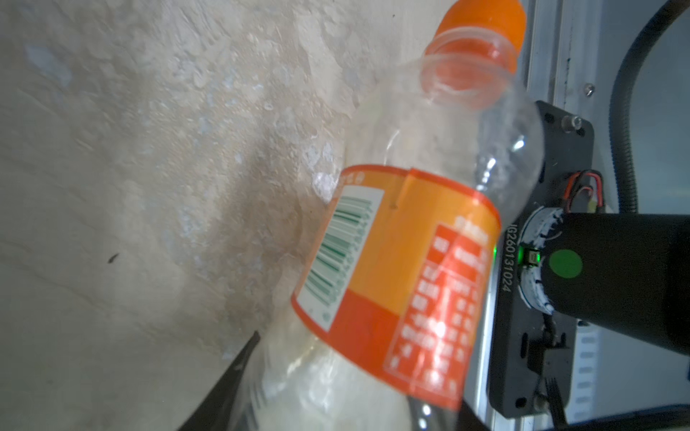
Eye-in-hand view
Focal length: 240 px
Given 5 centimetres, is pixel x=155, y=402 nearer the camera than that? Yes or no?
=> no
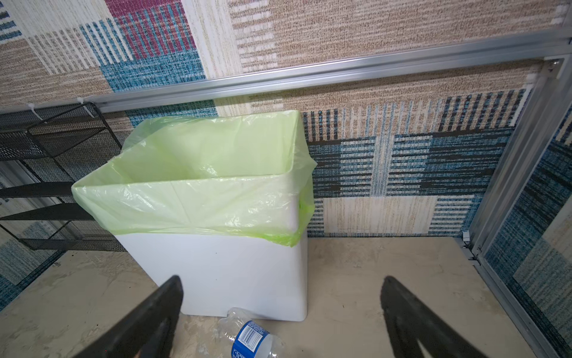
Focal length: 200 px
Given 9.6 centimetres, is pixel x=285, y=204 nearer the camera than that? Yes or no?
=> no
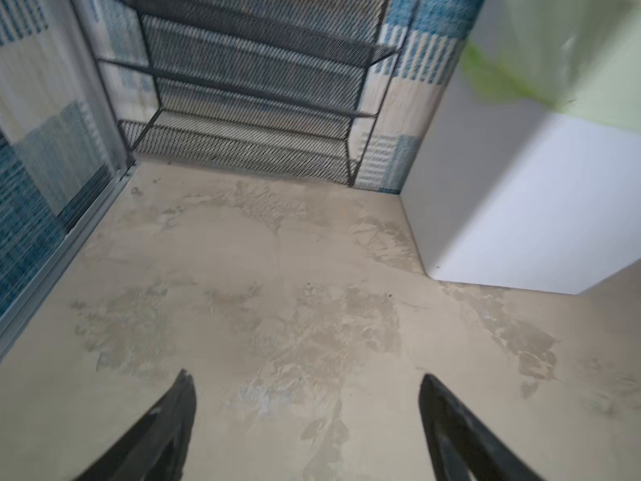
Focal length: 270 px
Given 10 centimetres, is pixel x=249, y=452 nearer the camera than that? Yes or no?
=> no
